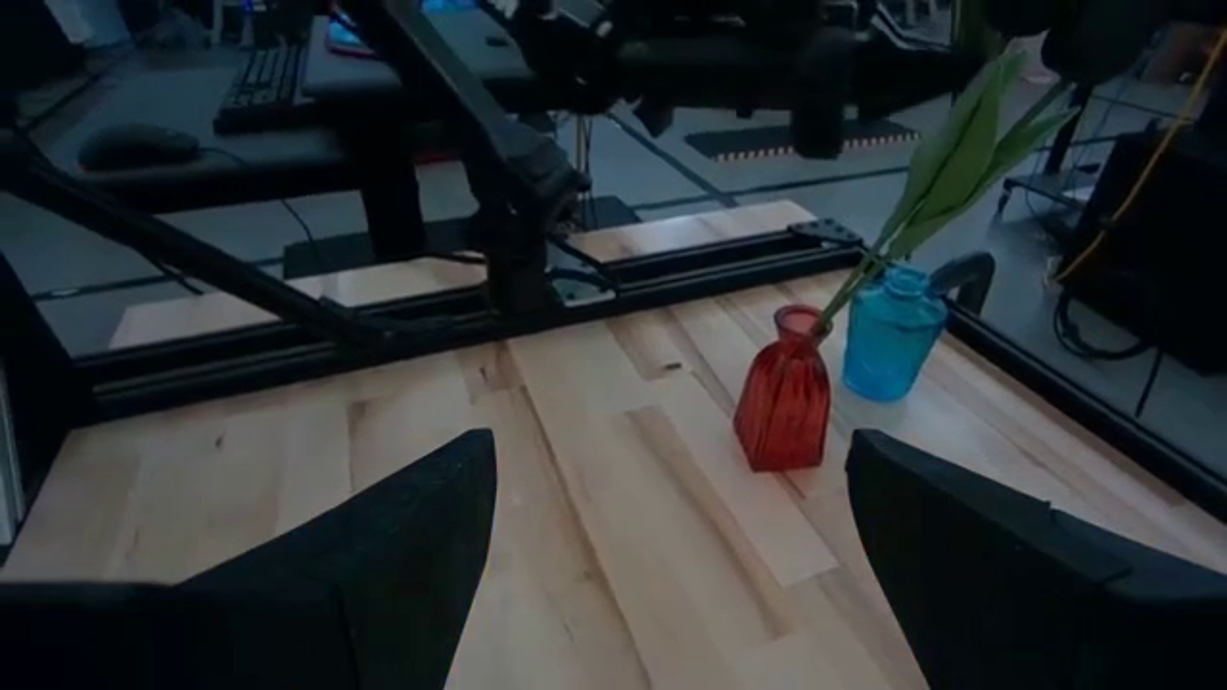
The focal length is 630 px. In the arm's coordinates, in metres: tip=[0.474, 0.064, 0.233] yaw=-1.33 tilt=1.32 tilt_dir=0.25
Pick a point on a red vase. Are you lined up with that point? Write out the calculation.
Red vase: at (785, 401)
Spot straight below the gripper: below the image
Gap right in the image ≈ 0.091 m
Gap up in the image ≈ 0.237 m
Image right, in the arm's axes = (cos(yaw), sin(yaw)) = (cos(-1.33), sin(-1.33)) = (0.238, -0.971)
Image up, in the arm's axes = (-sin(yaw), cos(yaw)) = (0.971, 0.238)
Move = gap right · image right + gap up · image up = 0.091 · (0.238, -0.971) + 0.237 · (0.971, 0.238) = (0.252, -0.032) m
Target = tip + move = (0.474, 0.064) + (0.252, -0.032) = (0.726, 0.032) m
Distance to move = √(0.252² + (-0.032)²) = 0.254 m
Lined up (within 0.02 m)? 0.254 ≥ 0.02, so no
